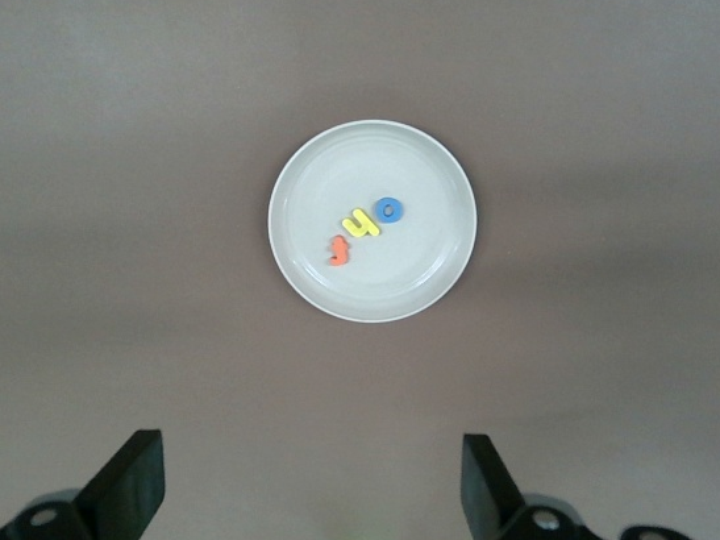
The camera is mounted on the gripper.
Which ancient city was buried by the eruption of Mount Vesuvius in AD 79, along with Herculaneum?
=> Pompeii
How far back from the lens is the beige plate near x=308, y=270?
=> 51.9 cm.
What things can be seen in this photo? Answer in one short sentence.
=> A pale round plate holding three small coloured letter-like pieces sits on a greyish-brown surface, with two dark gripper fingers at the bottom edge.
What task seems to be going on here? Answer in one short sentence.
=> A gripper seems to be placing small pieces on a dish or picking them up from it.
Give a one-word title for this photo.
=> Letters
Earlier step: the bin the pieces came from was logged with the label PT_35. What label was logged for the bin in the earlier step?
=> PT_35
